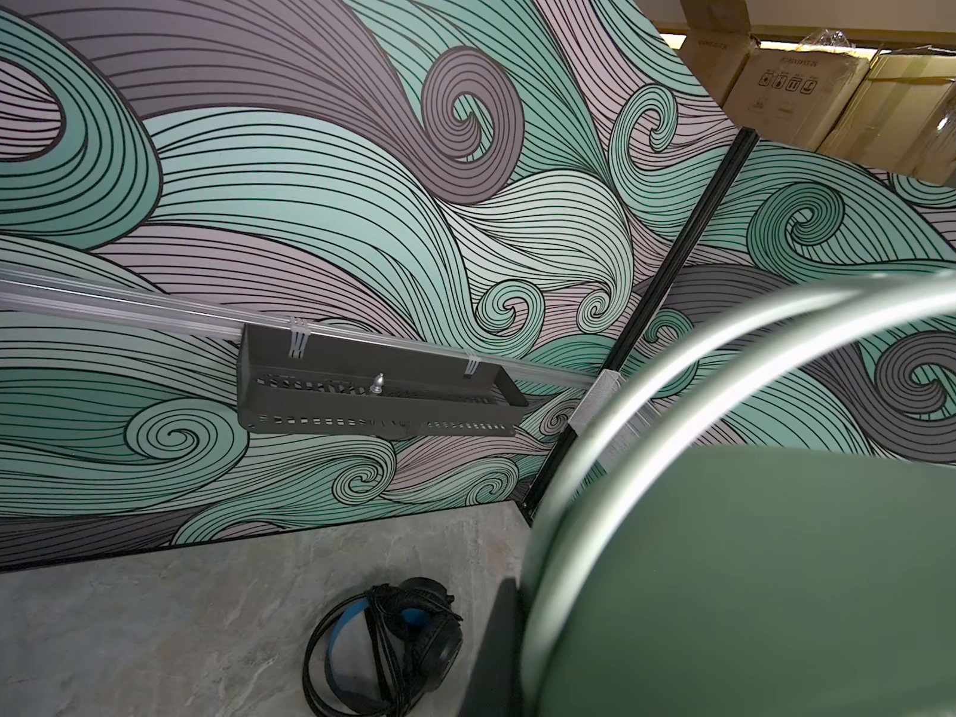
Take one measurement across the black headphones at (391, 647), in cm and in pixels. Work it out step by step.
True span ≈ 23.1 cm
Edges: (306, 647), (461, 647)
Apparent span = 461 − 306 = 155 px
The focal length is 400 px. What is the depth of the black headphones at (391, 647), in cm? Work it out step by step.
Depth = focal length × true span / apparent span = 400 × 23.1 / 155 = 59.6 cm
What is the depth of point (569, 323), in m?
0.842
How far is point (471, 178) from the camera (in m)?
0.579
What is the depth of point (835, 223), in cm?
68.0
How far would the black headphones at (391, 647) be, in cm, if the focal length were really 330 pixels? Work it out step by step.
Depth = focal length × true span / apparent span = 330 × 23.1 / 155 = 49.2 cm
